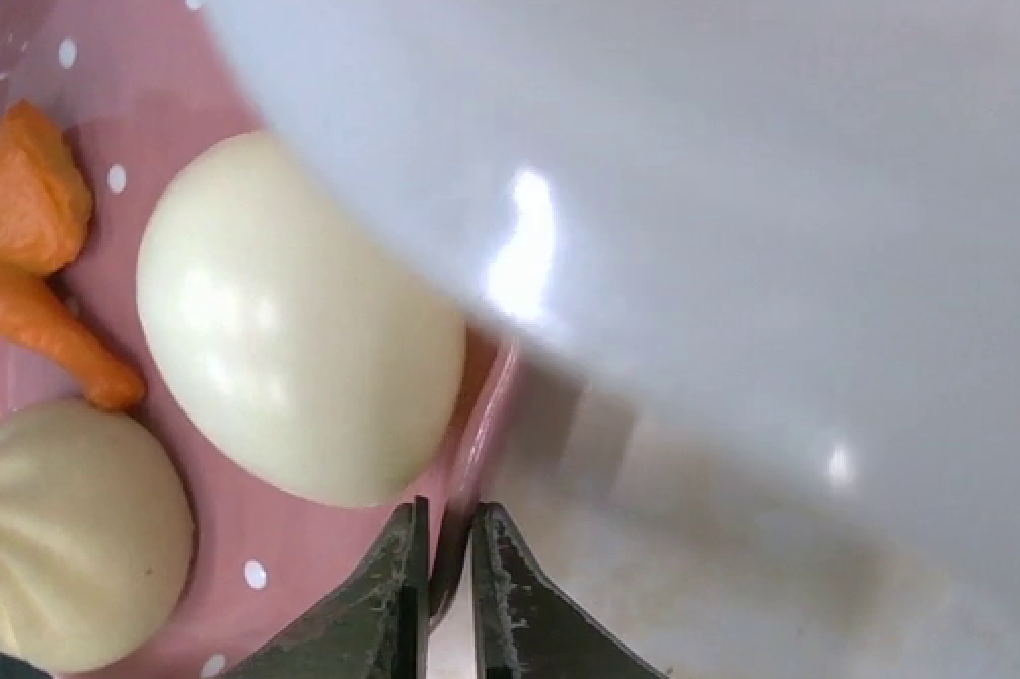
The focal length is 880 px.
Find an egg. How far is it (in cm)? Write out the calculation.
Position in the image: (303, 337)
Edge pixels: (155, 207), (427, 462)
Span in pixels = sqrt((427 - 155)**2 + (462 - 207)**2) = 373 px
Real span ~ 6.0 cm
Depth = focal length * real span / span in pixels = 880 * 6.0 / 373 = 14.2 cm
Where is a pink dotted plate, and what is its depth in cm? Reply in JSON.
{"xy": [51, 19], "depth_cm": 20.6}
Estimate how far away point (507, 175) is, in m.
0.144
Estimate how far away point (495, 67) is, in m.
0.144
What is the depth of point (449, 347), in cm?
13.9
